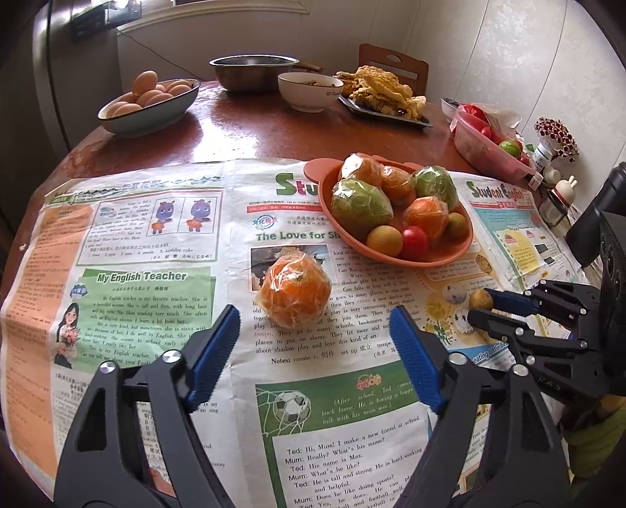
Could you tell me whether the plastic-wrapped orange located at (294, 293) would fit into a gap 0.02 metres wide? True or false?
false
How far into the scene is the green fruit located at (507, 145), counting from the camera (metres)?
roughly 0.305 metres
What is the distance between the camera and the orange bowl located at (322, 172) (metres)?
roughly 0.208 metres
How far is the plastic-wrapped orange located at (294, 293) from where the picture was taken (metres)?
roughly 0.127 metres
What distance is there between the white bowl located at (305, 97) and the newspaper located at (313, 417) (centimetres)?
roughly 39.9 centimetres
